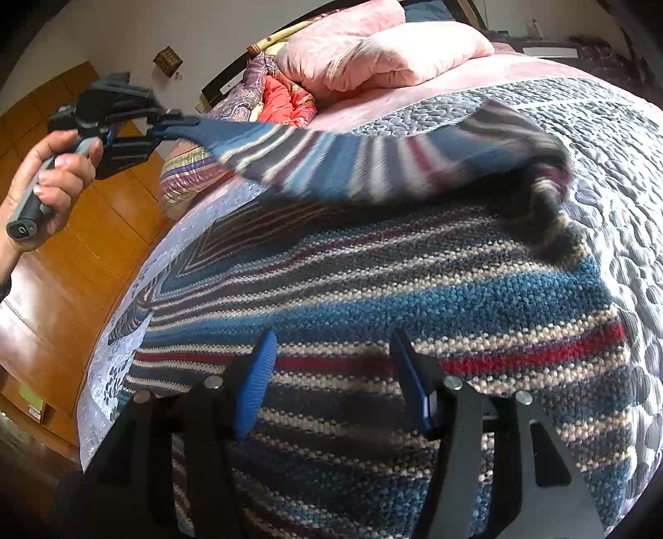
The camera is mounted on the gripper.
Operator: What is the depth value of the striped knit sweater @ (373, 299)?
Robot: approximately 16 centimetres
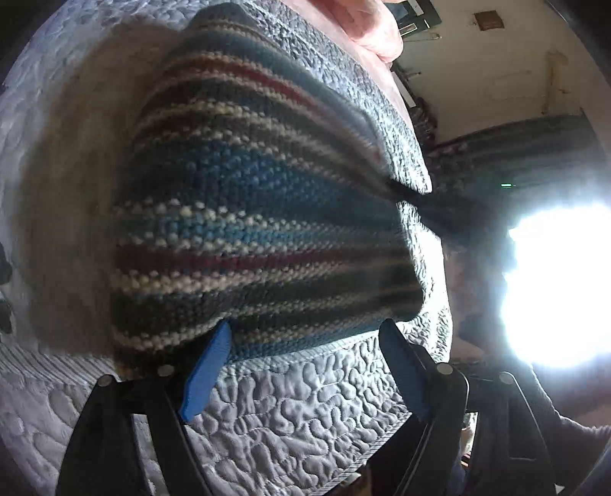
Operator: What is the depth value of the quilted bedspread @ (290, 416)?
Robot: approximately 15 centimetres
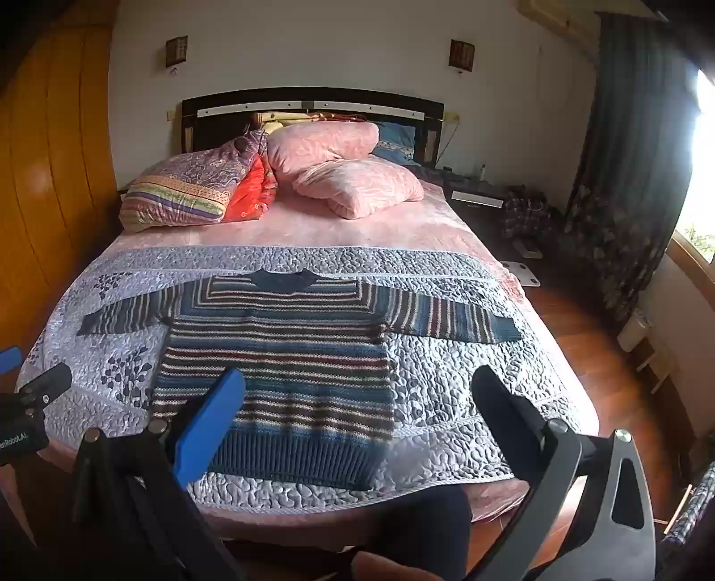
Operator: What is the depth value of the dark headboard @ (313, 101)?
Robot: approximately 152 centimetres
